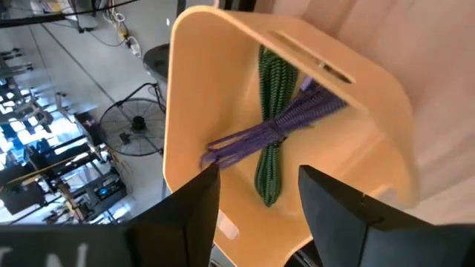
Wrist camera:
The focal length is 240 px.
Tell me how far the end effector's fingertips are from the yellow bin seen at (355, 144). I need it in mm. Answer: 105 mm
